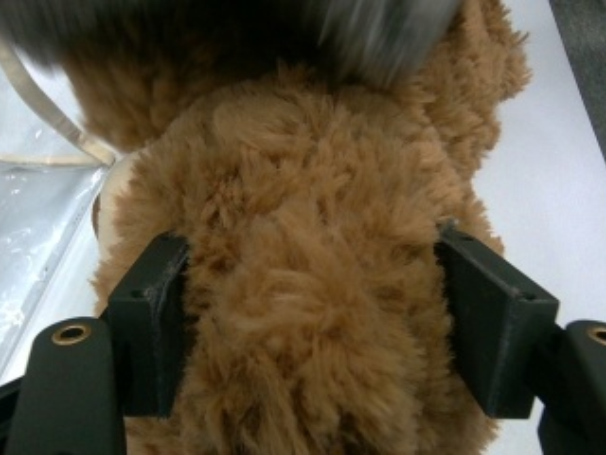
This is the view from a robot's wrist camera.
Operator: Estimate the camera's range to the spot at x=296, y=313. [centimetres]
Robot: 7.3 cm
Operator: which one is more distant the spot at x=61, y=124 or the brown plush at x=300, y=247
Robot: the spot at x=61, y=124
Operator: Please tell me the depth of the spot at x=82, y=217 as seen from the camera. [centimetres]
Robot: 25.2 cm
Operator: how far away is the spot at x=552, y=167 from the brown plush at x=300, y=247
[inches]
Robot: 7.9 in
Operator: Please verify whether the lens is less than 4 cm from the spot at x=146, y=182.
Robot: no
